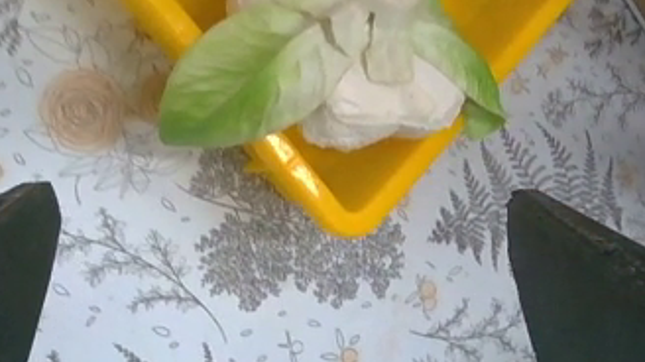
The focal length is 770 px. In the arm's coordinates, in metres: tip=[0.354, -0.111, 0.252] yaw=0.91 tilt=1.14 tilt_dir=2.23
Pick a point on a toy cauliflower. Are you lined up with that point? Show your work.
Toy cauliflower: at (352, 38)
Going straight down, the gripper lands at: (47, 238)
Offset right in the picture ≈ 0.103 m
Offset up in the picture ≈ 0.083 m
Picture right, in the arm's axes = (cos(yaw), sin(yaw)) = (cos(0.91), sin(0.91)) = (0.614, 0.790)
Picture up, in the arm's axes = (-sin(yaw), cos(yaw)) = (-0.790, 0.614)
Move = offset right · picture right + offset up · picture up = 0.103 · (0.614, 0.790) + 0.083 · (-0.790, 0.614) = (-0.002, 0.132) m
New position = tip + move = (0.354, -0.111) + (-0.002, 0.132) = (0.352, 0.021) m
Length of the move = √((-0.002)² + 0.132²) = 0.132 m
Lined up (within 0.02 m)? 0.132 ≥ 0.02, so no
